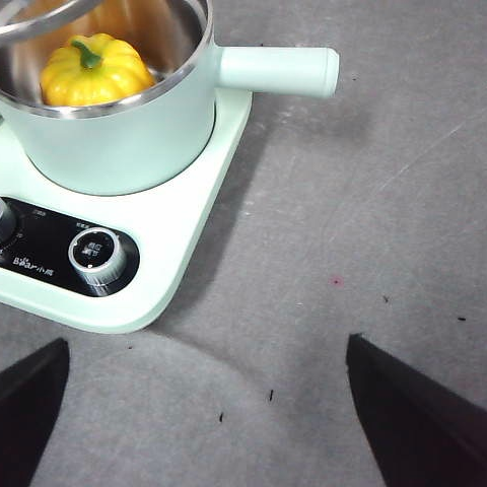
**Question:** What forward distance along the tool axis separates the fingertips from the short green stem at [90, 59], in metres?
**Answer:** 0.243 metres

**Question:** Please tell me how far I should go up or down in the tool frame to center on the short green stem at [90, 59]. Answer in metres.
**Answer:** 0.075 metres up

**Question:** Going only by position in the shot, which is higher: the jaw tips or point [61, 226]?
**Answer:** point [61, 226]

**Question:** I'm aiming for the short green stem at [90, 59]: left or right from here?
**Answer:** left

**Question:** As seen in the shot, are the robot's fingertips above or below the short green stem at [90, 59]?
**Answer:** below

